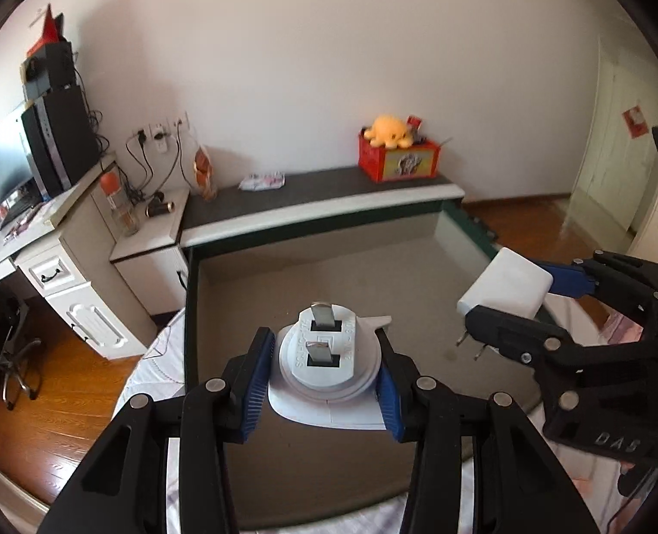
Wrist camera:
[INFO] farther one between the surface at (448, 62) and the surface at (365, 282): surface at (448, 62)
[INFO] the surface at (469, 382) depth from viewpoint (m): 0.180
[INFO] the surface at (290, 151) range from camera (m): 1.080
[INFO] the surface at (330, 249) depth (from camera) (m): 0.276
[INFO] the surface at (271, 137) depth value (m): 1.012
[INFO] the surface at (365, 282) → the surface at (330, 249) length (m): 0.050
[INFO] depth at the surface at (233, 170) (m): 1.055
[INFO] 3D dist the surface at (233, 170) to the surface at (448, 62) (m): 1.194
